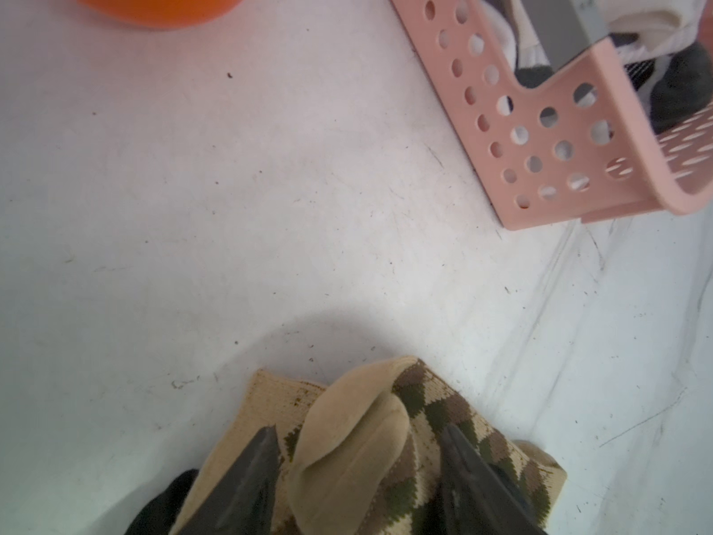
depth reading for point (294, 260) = 14.1 cm
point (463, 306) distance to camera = 17.0 cm
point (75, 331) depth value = 11.2 cm
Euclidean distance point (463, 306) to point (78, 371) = 17.7 cm
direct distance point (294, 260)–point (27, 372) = 10.5 cm
